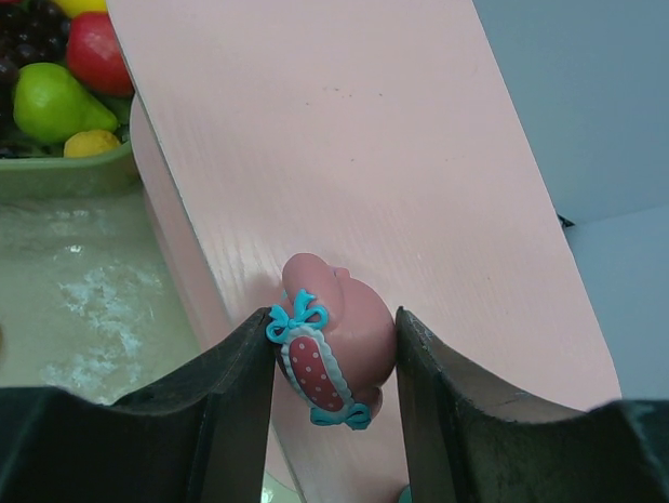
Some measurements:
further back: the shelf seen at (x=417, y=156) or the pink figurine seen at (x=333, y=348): shelf
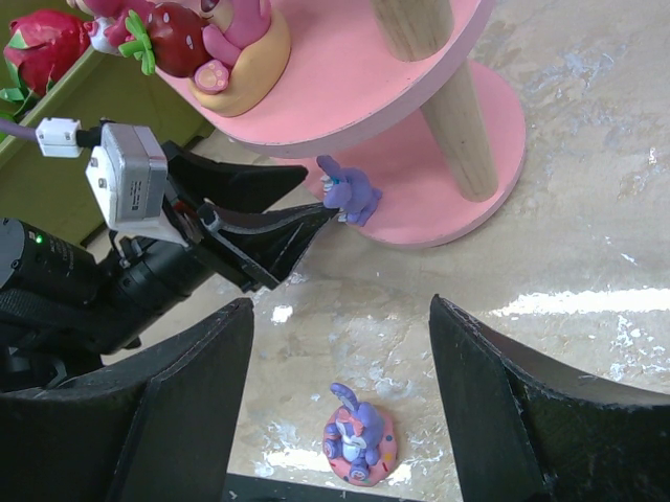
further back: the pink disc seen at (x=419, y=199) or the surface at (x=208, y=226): pink disc seen at (x=419, y=199)
